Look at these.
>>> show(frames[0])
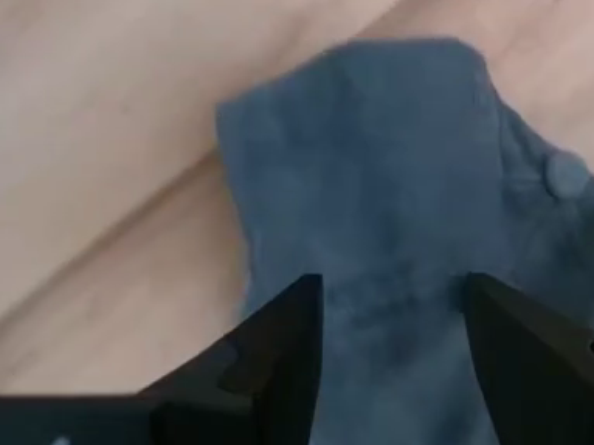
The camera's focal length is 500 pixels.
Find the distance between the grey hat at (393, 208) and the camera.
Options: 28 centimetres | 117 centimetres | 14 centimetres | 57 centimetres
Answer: 14 centimetres
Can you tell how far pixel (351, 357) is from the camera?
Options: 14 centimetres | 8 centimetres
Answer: 14 centimetres
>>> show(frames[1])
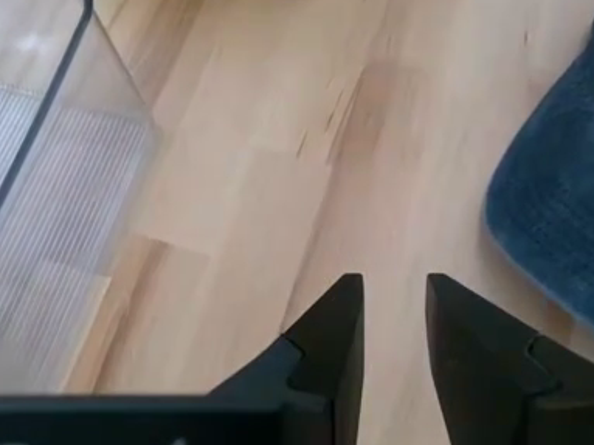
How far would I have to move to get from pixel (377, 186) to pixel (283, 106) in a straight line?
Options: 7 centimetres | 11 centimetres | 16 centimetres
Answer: 7 centimetres
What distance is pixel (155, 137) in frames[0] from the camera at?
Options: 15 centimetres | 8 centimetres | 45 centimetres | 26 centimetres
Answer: 15 centimetres
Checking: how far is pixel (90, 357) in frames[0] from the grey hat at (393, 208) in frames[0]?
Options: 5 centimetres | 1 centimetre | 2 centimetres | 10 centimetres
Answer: 10 centimetres
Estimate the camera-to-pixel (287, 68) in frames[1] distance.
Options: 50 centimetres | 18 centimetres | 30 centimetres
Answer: 30 centimetres
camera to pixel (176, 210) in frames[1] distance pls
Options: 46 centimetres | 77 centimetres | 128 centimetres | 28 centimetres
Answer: 28 centimetres
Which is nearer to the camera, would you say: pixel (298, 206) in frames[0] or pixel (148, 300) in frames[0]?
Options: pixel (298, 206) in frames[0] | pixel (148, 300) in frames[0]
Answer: pixel (298, 206) in frames[0]
